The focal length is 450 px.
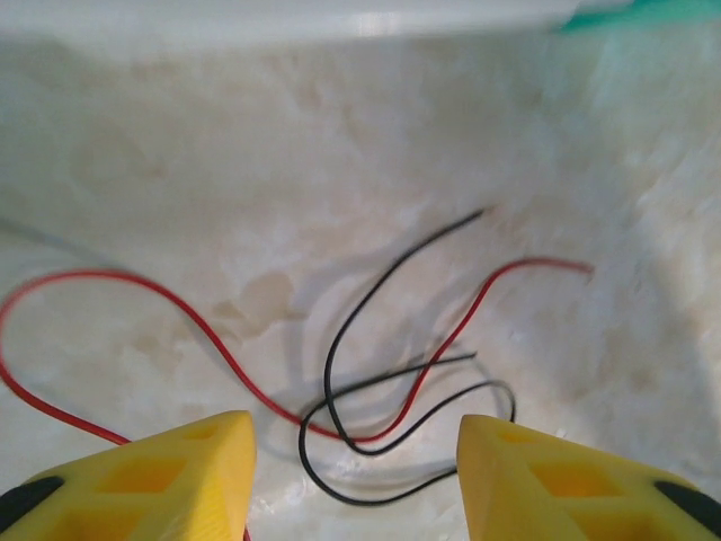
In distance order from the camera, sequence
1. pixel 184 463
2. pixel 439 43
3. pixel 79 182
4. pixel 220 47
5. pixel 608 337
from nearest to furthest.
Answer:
pixel 184 463
pixel 79 182
pixel 220 47
pixel 439 43
pixel 608 337

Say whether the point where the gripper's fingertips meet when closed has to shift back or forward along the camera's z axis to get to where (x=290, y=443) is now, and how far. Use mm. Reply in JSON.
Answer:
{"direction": "forward", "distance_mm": 123}

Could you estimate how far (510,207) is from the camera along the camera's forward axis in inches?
10.79

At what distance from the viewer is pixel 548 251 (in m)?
0.284

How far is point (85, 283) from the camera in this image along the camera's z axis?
18.6 centimetres

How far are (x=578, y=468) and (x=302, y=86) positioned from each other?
0.686 feet

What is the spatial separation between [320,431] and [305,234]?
0.098 metres

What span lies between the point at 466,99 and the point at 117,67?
0.186m

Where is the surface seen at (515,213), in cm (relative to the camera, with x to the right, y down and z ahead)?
(10.1, -3.8, 27.5)

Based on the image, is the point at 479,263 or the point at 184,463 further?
the point at 479,263

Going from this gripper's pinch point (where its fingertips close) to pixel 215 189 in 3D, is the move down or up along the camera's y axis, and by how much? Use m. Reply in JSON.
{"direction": "up", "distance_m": 0.074}

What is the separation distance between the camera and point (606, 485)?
66 millimetres

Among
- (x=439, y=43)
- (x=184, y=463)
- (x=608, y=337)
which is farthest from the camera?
(x=608, y=337)

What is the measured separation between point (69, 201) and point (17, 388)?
0.258ft

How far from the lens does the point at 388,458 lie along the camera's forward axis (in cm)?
23.7

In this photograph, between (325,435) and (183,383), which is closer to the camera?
(183,383)

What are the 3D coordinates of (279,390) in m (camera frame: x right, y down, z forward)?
(-0.036, 0.057, 0.216)

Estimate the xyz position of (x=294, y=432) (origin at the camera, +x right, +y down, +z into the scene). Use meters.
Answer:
(-0.029, 0.078, 0.218)

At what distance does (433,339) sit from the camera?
0.820ft

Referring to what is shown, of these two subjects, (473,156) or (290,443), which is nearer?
(290,443)

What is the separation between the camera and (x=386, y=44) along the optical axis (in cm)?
24.4

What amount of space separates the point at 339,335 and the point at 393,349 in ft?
0.112

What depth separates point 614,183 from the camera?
0.310 metres

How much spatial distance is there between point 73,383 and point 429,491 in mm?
188

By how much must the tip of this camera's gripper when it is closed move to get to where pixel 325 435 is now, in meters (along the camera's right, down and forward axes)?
(-0.015, 0.047, 0.129)

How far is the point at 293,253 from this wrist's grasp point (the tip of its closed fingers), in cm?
13.8

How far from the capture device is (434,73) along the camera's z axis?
255 millimetres
